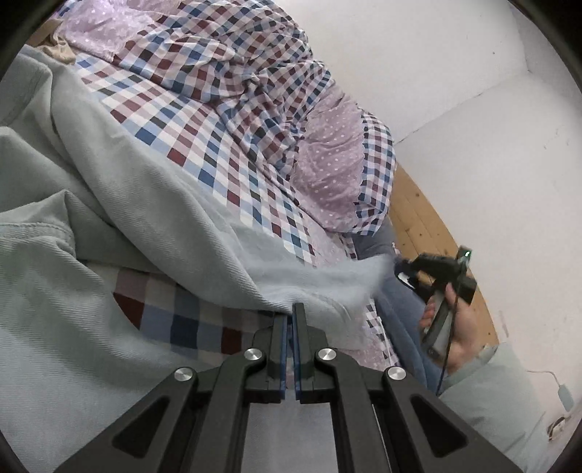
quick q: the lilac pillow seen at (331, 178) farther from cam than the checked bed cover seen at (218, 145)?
Yep.
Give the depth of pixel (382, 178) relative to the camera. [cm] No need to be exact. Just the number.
65
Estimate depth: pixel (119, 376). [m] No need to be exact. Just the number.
0.09
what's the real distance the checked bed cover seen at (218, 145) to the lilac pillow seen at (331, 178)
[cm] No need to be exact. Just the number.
38
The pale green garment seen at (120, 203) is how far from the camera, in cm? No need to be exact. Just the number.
10
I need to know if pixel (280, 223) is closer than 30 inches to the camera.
Yep.
